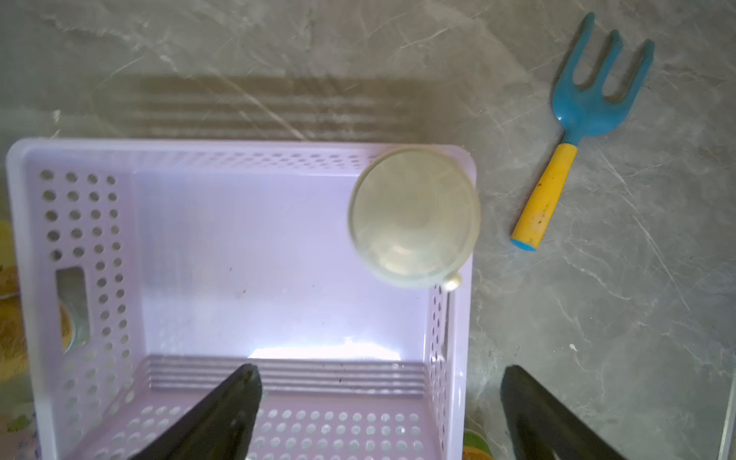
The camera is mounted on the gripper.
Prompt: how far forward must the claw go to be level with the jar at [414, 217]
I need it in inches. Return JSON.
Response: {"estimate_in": 2.0}

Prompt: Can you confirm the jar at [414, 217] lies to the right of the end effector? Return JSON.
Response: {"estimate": true}

